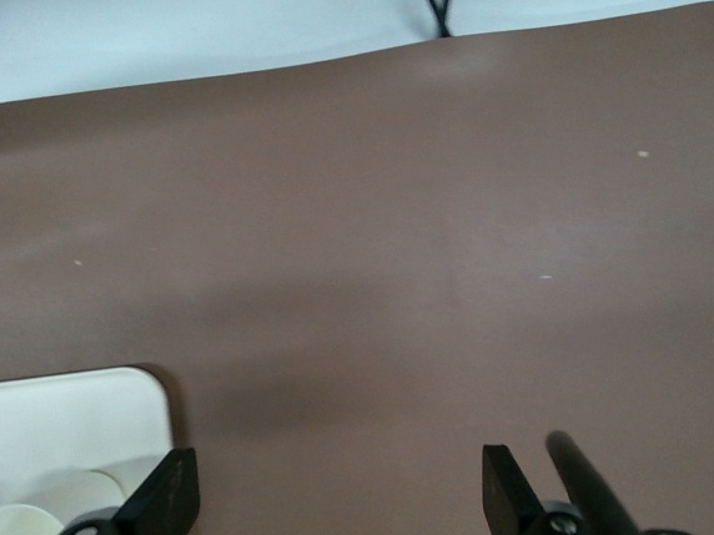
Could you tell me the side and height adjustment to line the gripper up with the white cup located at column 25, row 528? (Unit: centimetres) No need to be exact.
left 21 cm and down 12 cm
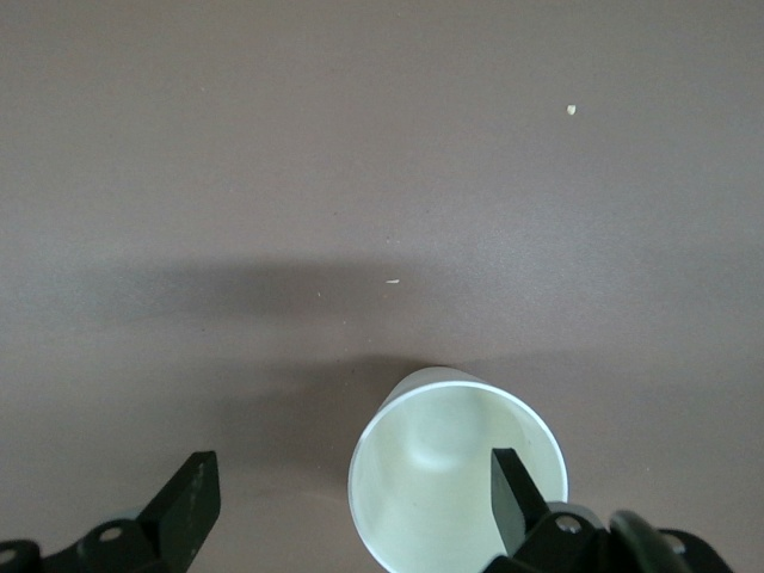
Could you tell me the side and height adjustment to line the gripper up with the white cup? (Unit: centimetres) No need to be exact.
right 3 cm and down 4 cm
